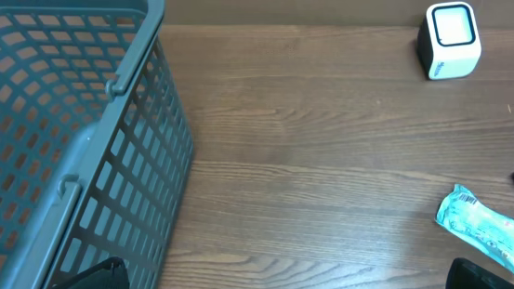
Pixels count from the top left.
**Question:** In 3D, how far are the fingertips from the teal wipes packet (inches)? Just the number.
**Answer:** 17.2

